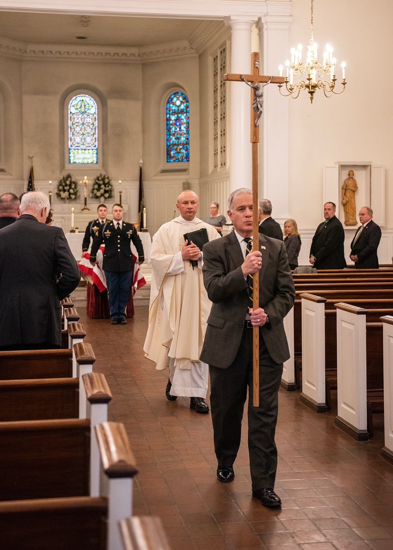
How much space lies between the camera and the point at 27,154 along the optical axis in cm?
1823

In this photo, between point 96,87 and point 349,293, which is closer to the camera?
point 349,293

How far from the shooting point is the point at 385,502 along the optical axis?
3.64 m

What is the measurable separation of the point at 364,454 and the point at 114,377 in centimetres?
306

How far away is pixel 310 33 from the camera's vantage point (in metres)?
12.3

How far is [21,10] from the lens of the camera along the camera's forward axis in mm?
11484

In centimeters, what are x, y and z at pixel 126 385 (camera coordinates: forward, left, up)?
(650, 67, -106)

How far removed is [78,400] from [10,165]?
629 inches

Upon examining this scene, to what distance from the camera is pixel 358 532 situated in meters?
3.27

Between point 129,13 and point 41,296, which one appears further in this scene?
point 129,13

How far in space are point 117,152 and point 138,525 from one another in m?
17.7

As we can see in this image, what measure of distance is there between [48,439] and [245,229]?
177 centimetres

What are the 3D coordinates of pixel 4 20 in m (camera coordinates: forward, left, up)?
(15.72, 4.46, 5.90)

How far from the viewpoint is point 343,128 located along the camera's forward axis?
41.4 ft

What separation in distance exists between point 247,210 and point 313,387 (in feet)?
8.08

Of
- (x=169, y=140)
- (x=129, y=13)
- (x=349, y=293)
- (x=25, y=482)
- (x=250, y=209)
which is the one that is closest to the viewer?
(x=25, y=482)

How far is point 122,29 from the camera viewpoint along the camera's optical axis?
16.4m

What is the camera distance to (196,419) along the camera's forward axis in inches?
211

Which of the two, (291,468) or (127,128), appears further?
(127,128)

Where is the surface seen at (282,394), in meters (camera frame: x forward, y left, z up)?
(6.23, -0.79, -1.10)

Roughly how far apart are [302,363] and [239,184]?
22.0 ft

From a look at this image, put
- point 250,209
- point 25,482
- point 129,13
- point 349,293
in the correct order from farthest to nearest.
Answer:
point 129,13, point 349,293, point 250,209, point 25,482

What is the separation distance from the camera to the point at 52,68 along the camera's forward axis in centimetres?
1820
